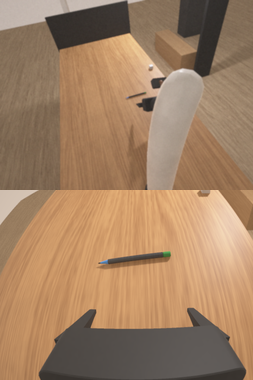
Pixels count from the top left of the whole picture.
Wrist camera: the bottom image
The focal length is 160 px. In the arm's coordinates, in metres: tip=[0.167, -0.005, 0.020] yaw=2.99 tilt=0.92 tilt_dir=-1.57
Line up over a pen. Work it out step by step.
Pen: pixel (137, 258)
Spot straight below the gripper: (147, 322)
Error right in the image ≈ -0.012 m
Error up in the image ≈ 0.099 m
Image right, in the arm's axes = (cos(yaw), sin(yaw)) = (cos(2.99), sin(2.99)) = (-0.989, 0.151)
Image up, in the arm's axes = (-sin(yaw), cos(yaw)) = (-0.151, -0.989)
Move = error right × image right + error up × image up = -0.012 × (-0.989, 0.151) + 0.099 × (-0.151, -0.989) = (-0.003, -0.100) m
Goal = tip + move = (0.167, -0.005) + (-0.003, -0.100) = (0.164, -0.105) m
Length of the move = √((-0.003)² + (-0.100)²) = 0.100 m
Lined up to begin with (within 0.02 m)? 0.100 ≥ 0.02, so no
